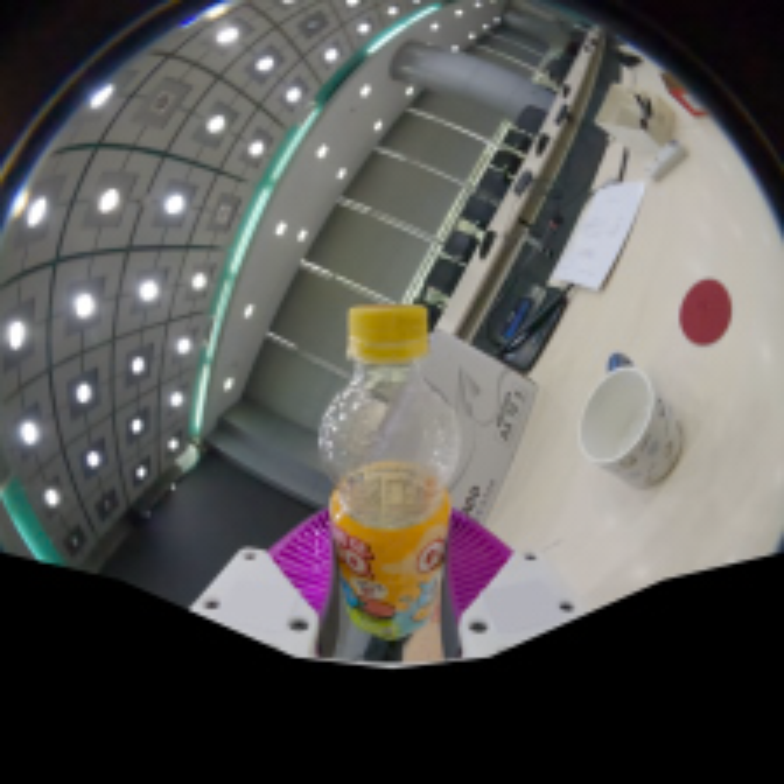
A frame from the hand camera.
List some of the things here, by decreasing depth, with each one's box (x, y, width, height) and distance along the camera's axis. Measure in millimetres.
- black office chair: [441, 231, 39, 35], 4442 mm
- black office chair: [424, 256, 42, 42], 4309 mm
- black office chair: [462, 196, 35, 35], 4204 mm
- black office chair: [490, 150, 32, 28], 4142 mm
- black office chair: [476, 168, 35, 35], 4042 mm
- white cardboard box: [424, 329, 112, 193], 498 mm
- white paper sheet: [553, 182, 91, 108], 460 mm
- white paper cup: [581, 368, 101, 118], 250 mm

